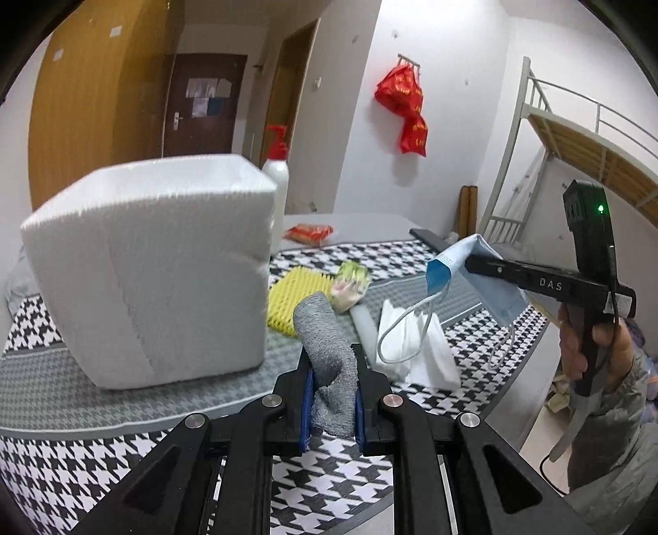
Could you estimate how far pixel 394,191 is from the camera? 1654 mm.
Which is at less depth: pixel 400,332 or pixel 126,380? Pixel 126,380.
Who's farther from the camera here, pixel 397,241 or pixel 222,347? Pixel 397,241.
